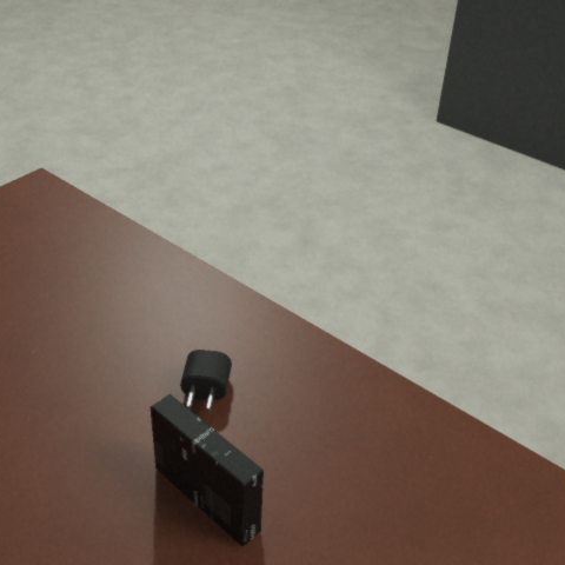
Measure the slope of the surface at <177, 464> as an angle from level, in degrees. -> 90°
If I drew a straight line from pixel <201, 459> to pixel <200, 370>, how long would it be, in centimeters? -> 9.7 cm
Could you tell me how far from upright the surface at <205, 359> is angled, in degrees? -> 90°
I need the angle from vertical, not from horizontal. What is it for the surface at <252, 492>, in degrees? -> 0°
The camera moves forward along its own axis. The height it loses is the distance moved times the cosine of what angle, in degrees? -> 51°
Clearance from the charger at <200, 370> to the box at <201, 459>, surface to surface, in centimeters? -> 2.9 cm
